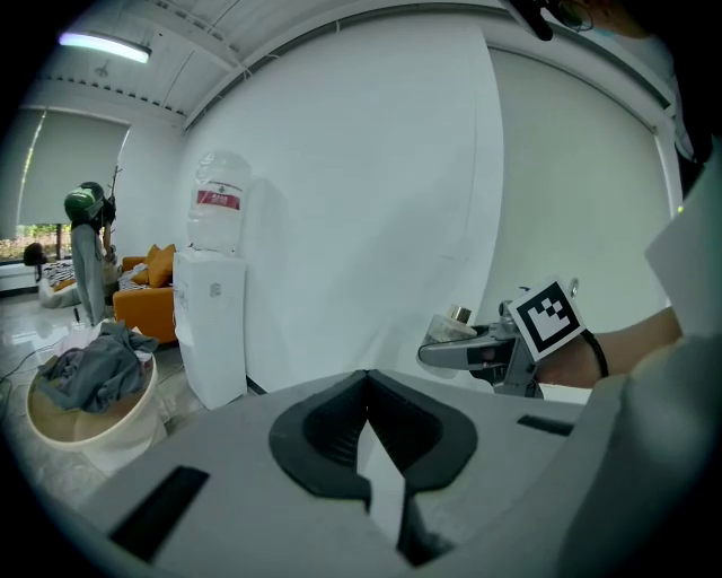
Q: Depth reading at the surface at x=280, y=251 in mm?
A: 692 millimeters.
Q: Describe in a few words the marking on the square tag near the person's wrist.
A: Black-and-white blocky square code
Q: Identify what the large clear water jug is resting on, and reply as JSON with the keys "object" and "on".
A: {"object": "large clear water jug", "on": "white water dispenser"}
Q: Which one is closer up, the surface at x=280, y=244 or the bottle at pixel x=456, y=323?
A: The bottle at pixel x=456, y=323.
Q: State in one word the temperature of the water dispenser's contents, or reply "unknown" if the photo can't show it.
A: Unknown
Q: Which is closer to the camera if you compare the surface at x=253, y=357 and the surface at x=454, y=272?
A: The surface at x=454, y=272.
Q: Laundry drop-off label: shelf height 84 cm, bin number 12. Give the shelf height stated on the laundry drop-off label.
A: The shelf height on the label is 84 cm.
Q: Is the distance from the camera to the surface at x=231, y=221 smaller than the distance from the camera to the surface at x=235, y=367? Answer yes or no.
A: Yes.
